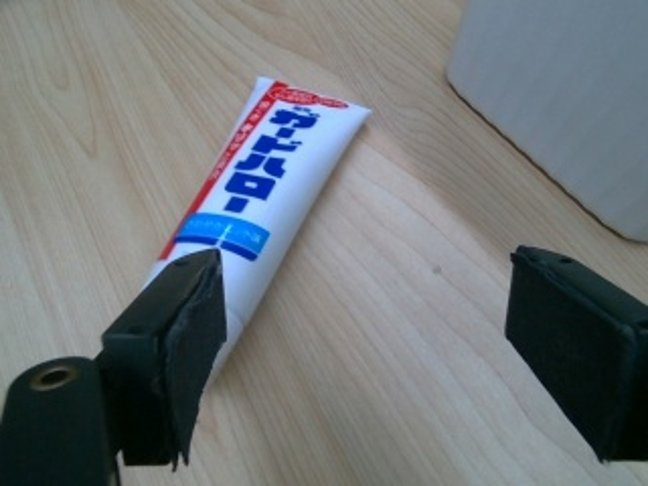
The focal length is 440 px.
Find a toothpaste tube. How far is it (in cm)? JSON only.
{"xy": [298, 126], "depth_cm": 20.1}
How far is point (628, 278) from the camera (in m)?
0.201
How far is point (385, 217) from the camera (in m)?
0.207
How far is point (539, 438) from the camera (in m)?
0.168
